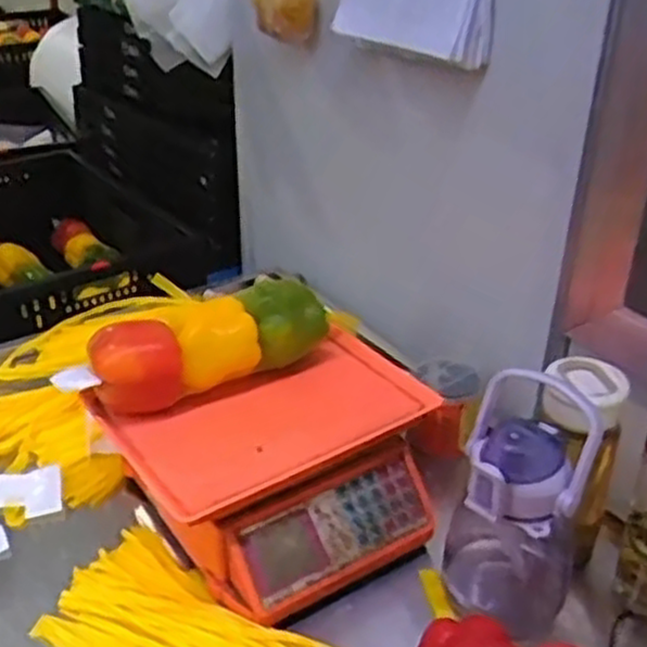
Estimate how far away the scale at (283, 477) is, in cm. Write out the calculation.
Edge pixels: (171, 534), (437, 392)
Physical size ≈ 30.4 cm
Size in pixels = √((437 - 171)² + (534 - 392)²) = 302 px
Focal length ≈ 820 px
Depth = focal length × physical size / size in pixels = 820 × 30.4 / 302 = 82.5 cm
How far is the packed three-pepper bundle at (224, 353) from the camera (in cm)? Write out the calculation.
Edge pixels: (96, 393), (331, 317)
Physical size ≈ 25.2 cm
Size in pixels = √((331 - 96)² + (393 - 317)²) = 247 px
Depth = focal length × physical size / size in pixels = 820 × 25.2 / 247 = 83.7 cm
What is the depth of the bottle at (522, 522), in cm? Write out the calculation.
Edge pixels: (551, 375), (494, 619)
Physical size ≈ 21.7 cm
Size in pixels = √((551 - 494)² + (619 - 375)²) = 251 px
Depth = focal length × physical size / size in pixels = 820 × 21.7 / 251 = 70.9 cm
